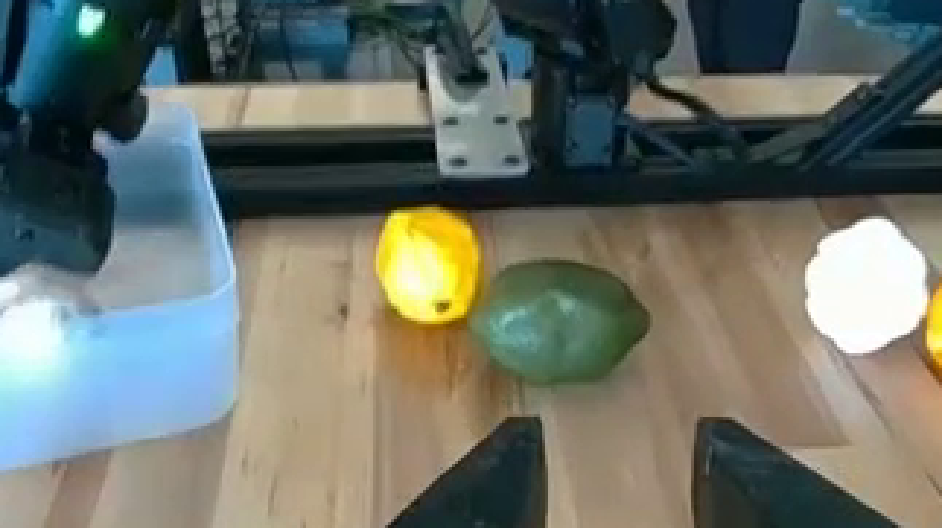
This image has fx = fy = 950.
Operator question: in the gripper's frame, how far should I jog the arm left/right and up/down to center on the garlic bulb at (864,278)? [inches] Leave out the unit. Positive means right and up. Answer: [5.2, -3.1]
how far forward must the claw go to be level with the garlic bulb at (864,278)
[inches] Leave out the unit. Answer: 12.0
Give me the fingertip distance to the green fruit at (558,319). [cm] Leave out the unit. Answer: 28.3
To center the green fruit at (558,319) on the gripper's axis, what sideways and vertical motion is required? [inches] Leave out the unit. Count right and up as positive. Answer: [-0.2, -3.4]
